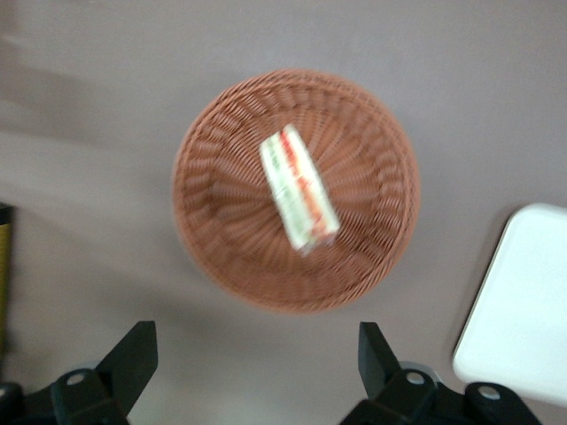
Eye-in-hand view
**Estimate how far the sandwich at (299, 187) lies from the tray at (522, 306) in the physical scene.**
~370 mm

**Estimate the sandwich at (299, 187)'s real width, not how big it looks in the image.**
I'd say 57 mm.

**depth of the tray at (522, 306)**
Looks like 477 mm.

